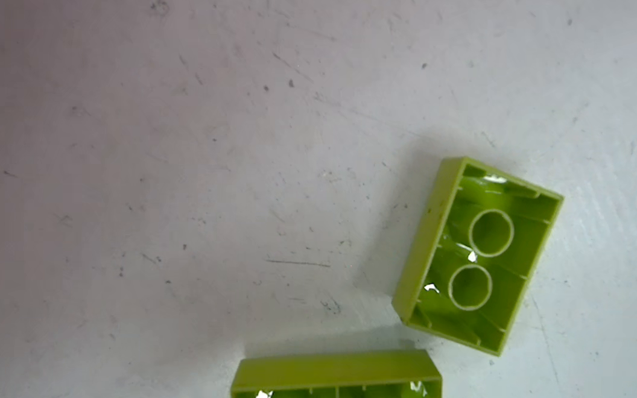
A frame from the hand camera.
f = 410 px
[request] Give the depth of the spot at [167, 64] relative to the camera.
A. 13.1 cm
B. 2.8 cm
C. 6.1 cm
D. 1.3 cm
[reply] A
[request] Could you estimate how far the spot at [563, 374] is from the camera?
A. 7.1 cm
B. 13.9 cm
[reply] B
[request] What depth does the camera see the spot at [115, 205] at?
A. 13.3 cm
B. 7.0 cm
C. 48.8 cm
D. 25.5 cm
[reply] A
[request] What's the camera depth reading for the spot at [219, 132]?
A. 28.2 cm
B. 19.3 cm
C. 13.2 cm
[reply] C
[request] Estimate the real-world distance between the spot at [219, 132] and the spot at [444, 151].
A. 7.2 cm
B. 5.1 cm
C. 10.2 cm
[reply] A
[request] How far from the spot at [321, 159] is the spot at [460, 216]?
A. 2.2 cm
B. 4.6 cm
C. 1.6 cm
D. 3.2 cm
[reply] B
